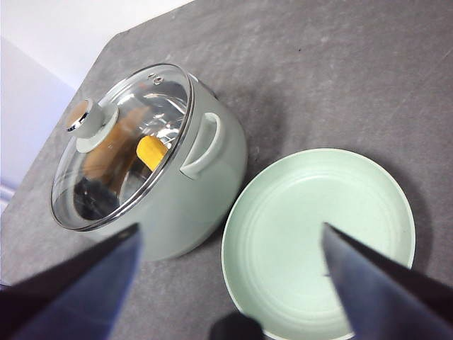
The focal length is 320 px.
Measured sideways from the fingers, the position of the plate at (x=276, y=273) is 1.2 centimeters right.
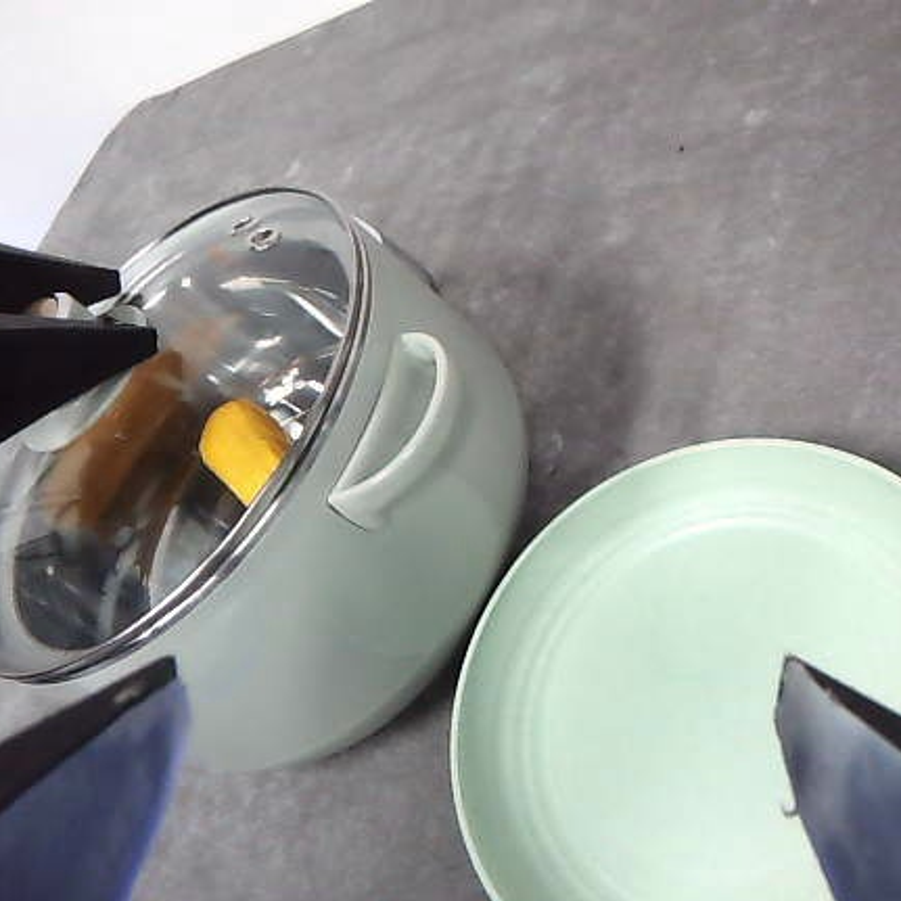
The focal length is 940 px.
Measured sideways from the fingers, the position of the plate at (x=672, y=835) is 1.7 centimeters right.
